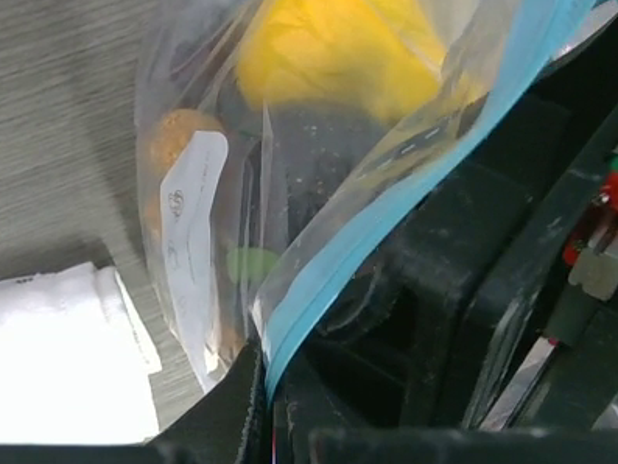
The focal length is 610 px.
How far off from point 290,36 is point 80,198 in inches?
5.39

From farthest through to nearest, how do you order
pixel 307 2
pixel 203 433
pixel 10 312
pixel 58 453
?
pixel 10 312 > pixel 307 2 > pixel 203 433 > pixel 58 453

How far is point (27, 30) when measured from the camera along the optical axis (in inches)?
10.23

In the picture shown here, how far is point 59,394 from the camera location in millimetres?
242

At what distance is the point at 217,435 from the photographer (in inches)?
3.29

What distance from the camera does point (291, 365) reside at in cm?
12.0

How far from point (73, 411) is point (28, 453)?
0.236 metres

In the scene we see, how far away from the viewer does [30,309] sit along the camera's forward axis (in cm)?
24.8

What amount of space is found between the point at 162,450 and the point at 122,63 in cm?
27.1

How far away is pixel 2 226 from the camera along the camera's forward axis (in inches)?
10.75

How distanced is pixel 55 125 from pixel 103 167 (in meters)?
0.028

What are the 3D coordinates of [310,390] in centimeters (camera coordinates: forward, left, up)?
(10.4, 0.0, -2.7)

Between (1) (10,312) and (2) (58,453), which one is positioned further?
(1) (10,312)

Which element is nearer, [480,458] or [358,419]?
[480,458]

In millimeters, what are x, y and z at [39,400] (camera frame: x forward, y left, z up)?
(239, 109, -68)

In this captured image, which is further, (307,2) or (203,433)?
(307,2)

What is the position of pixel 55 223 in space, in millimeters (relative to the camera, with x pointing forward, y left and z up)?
(282, 119, 4)

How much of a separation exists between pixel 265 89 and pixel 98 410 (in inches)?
5.85

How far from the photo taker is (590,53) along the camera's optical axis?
153mm

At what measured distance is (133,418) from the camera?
25.7cm

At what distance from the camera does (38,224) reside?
0.917ft

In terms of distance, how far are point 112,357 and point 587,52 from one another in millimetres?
202

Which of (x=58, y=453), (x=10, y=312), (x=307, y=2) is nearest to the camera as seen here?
(x=58, y=453)
